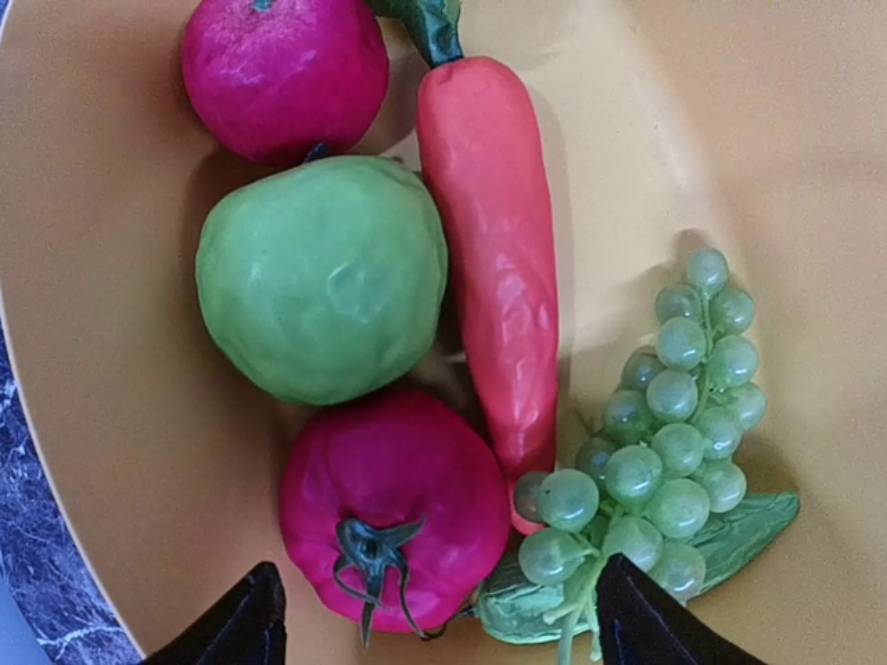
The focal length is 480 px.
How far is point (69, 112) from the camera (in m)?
0.10
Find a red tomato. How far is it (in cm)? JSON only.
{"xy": [395, 495], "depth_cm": 12.4}
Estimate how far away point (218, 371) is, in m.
0.14
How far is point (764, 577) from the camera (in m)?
0.13
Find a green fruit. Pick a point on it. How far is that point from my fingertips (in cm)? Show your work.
Where the fingertips would meet: pixel (442, 585), depth ≈ 9.2 cm
Green fruit: pixel (322, 256), depth ≈ 11.2 cm
Ahead = object depth − fingertip depth = 11.2 − 9.2 = 2.0 cm
Right of the fingertips ≈ -2.9 cm
Down from the fingertips ≈ -7.3 cm
Distance = √(ahead² + right² + down²) = √(2.0² + (-2.9)² + (-7.3)²) = 8.1 cm
